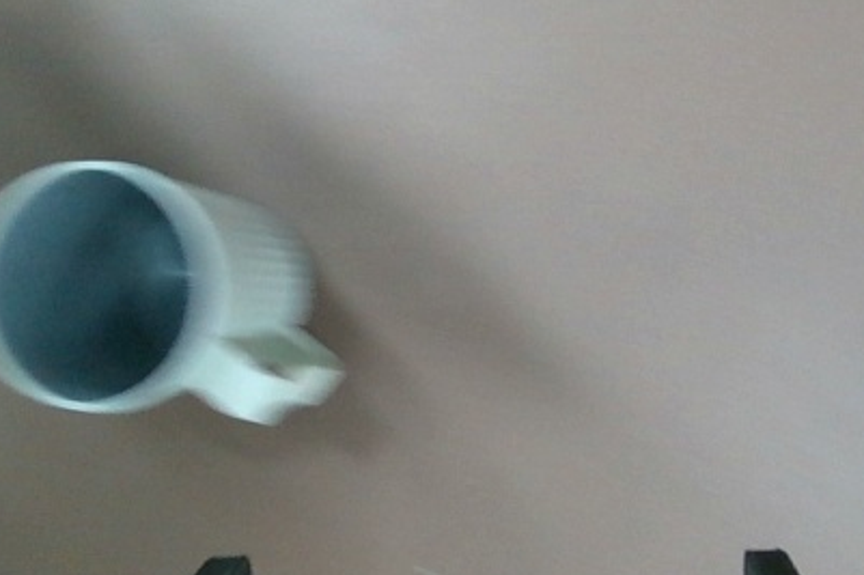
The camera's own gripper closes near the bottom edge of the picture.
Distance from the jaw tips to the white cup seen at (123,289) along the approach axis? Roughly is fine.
Approximately 16 centimeters.
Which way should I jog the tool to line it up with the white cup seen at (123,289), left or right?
Left.
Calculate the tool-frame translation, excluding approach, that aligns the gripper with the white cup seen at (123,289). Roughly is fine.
Left: 16 centimeters, up: 3 centimeters.
